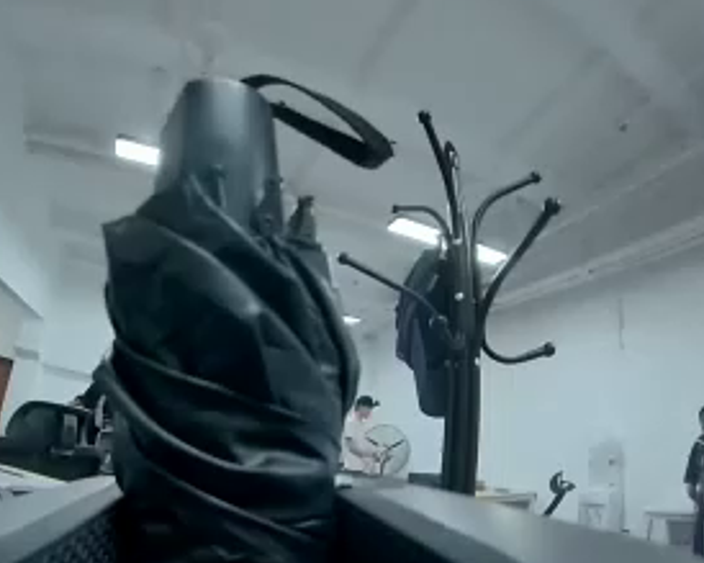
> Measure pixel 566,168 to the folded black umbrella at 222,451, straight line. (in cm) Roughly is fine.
roughly 448 cm
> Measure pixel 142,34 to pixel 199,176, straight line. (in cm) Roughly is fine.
roughly 323 cm
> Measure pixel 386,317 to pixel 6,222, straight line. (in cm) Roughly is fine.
roughly 542 cm
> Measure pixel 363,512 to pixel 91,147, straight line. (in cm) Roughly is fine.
roughly 436 cm
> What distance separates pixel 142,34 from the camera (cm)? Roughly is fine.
roughly 232 cm
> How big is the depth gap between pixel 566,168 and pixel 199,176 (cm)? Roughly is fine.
roughly 372 cm
